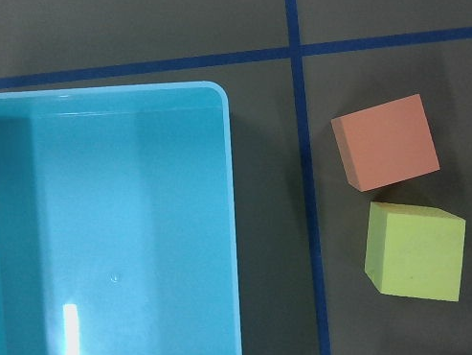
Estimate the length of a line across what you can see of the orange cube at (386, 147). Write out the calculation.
True size ≈ 6.2 cm
Edge pixels: (374, 106), (397, 183)
Apparent size = √((397 − 374)² + (183 − 106)²) = 80 px
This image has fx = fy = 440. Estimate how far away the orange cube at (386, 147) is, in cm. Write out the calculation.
Distance = focal length × true size ÷ apparent size = 440 × 6.2 ÷ 80 = 34.1 cm
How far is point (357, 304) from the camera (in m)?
0.411
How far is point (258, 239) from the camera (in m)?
0.412
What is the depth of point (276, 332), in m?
0.416
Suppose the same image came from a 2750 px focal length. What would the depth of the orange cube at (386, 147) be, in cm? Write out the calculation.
Distance = focal length × true size ÷ apparent size = 2750 × 6.2 ÷ 80 = 213.1 cm
